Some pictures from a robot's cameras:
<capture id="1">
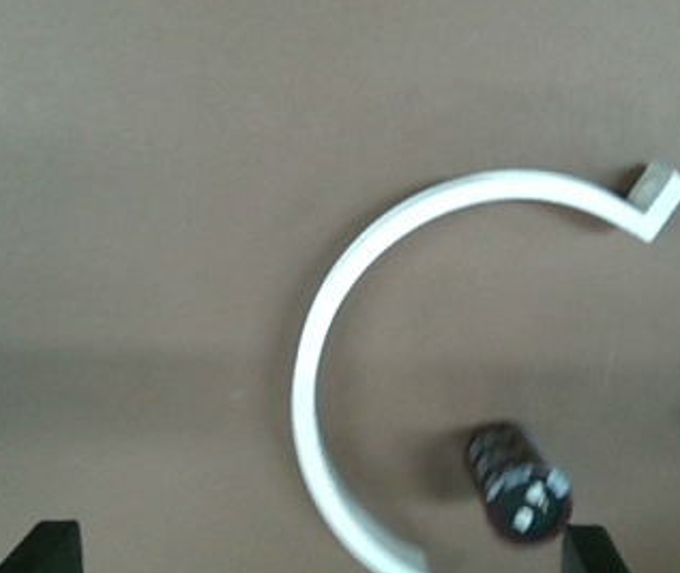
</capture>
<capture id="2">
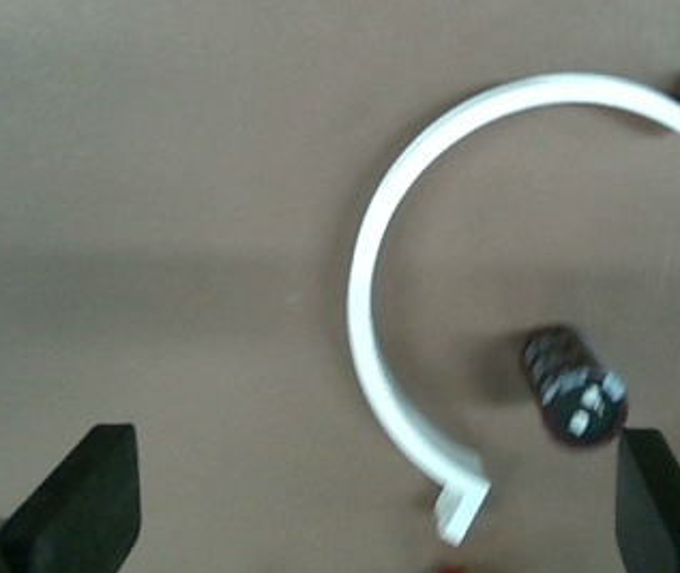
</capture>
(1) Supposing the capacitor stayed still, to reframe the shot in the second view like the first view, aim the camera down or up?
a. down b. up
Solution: b. up
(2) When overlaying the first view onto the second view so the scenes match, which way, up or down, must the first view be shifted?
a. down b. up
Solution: b. up
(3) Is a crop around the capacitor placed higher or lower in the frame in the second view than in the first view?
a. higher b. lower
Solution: a. higher
